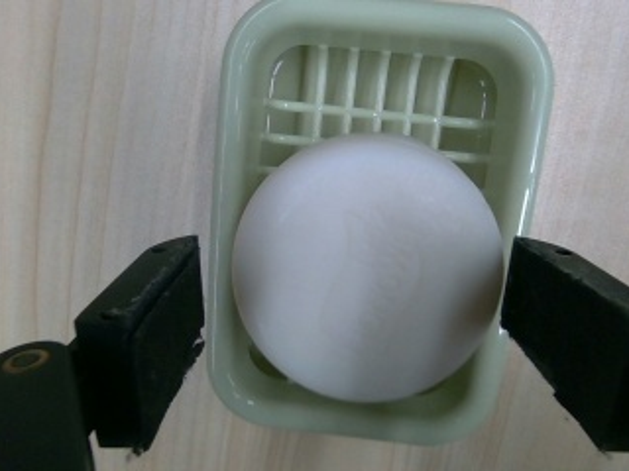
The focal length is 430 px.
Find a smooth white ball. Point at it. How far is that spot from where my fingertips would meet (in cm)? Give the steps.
Where the fingertips would meet: at (355, 260), depth ≈ 11.2 cm
Smooth white ball: at (368, 267), depth ≈ 9.4 cm
Forward = object depth - fingertip depth = 9.4 - 11.2 = -1.8 cm
Right of the fingertips ≈ 0.1 cm
Down from the fingertips ≈ 0.1 cm
Total distance = √(forward² + right² + down²) = √((-1.8)² + 0.1² + 0.1²) = 1.8 cm
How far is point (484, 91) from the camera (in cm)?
12.6
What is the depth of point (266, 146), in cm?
12.6
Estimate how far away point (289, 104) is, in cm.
12.5
